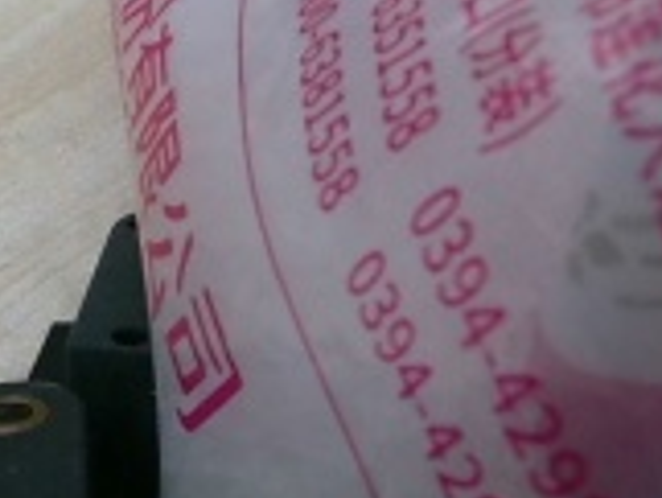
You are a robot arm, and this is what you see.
measured depth of pixel (293, 146): 7.6 cm
3D distance between pixel (293, 146) and pixel (331, 454): 2.6 cm
depth to pixel (314, 72): 7.7 cm
pixel (236, 113)–pixel (289, 487) distance: 3.4 cm
lens-to-pixel (244, 323) distance: 7.5 cm
depth reading for pixel (133, 331): 8.8 cm
pixel (236, 113) z-depth: 8.1 cm
distance from camera to pixel (289, 487): 7.0 cm
